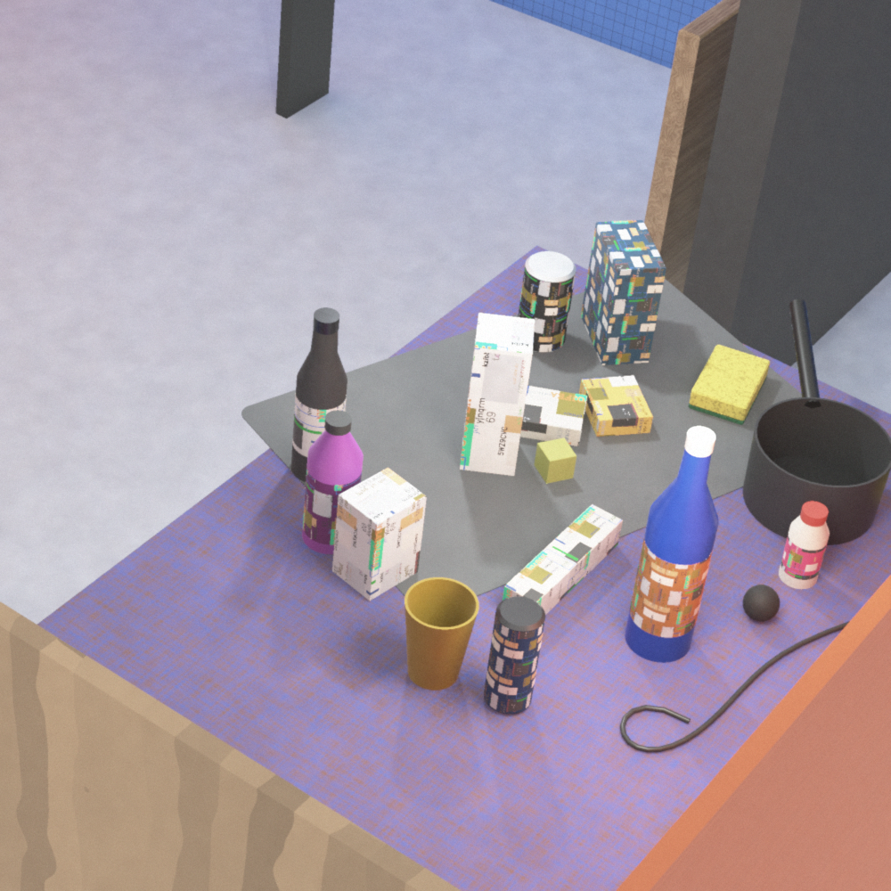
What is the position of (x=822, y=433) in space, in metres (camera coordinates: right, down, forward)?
(0.470, -0.015, 2.796)

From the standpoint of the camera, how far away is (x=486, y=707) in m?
2.44

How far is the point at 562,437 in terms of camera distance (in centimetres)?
279.6

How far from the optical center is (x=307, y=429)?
104.32 inches

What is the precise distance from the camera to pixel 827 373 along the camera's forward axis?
451.9 centimetres

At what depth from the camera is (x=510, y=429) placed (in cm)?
270.0

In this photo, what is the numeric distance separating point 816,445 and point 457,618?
1.974 ft

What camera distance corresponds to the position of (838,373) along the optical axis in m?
4.52

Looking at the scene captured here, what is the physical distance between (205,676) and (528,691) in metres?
0.35

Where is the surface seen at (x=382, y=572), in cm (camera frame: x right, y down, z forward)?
(-7.1, 14.4, 254.0)

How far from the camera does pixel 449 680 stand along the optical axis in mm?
2452

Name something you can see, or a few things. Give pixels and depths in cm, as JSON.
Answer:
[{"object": "box", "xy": [567, 559], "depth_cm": 257.9}]

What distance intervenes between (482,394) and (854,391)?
1.97 m

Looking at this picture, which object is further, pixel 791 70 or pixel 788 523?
pixel 791 70

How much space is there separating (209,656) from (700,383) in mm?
781

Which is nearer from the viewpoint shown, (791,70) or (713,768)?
(713,768)

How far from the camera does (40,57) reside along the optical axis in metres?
5.18

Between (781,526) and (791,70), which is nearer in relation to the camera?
(781,526)
